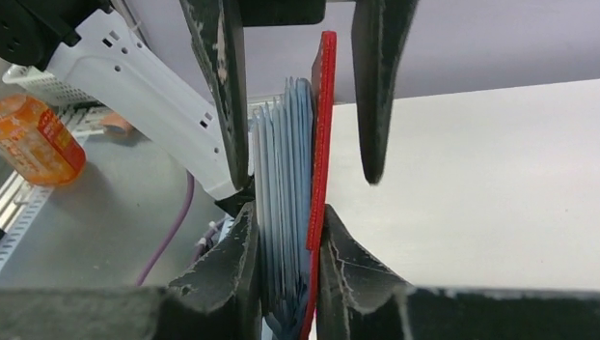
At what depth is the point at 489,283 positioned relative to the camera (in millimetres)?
439

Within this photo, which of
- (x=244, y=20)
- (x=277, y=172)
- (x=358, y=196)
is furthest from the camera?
(x=358, y=196)

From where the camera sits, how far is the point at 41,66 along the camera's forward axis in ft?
1.08

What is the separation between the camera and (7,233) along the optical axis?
652mm

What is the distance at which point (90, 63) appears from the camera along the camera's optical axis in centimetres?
33.4

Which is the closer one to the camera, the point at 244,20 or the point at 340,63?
the point at 244,20

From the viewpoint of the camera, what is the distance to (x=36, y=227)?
65.0 cm

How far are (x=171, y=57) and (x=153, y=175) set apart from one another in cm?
20.9

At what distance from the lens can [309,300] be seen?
10.6 centimetres

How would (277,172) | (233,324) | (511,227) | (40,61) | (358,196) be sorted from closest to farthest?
1. (233,324)
2. (277,172)
3. (40,61)
4. (511,227)
5. (358,196)

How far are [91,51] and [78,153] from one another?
43.7cm

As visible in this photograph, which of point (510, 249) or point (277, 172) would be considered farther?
point (510, 249)

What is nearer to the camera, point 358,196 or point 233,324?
point 233,324

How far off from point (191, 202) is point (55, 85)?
0.45 m

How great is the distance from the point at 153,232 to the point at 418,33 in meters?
0.49

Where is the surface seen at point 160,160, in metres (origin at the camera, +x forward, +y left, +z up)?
(0.693, 0.233, 0.015)

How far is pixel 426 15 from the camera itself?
0.60m

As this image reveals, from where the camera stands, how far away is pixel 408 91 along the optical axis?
0.70 meters

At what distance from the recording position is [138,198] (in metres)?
0.64

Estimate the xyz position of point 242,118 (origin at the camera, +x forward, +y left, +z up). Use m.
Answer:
(0.142, 0.020, 0.018)

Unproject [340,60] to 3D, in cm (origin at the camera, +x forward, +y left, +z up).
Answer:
(68.0, -6.7, 17.9)

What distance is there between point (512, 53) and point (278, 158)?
0.64 metres

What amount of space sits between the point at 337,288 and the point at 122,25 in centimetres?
34.9
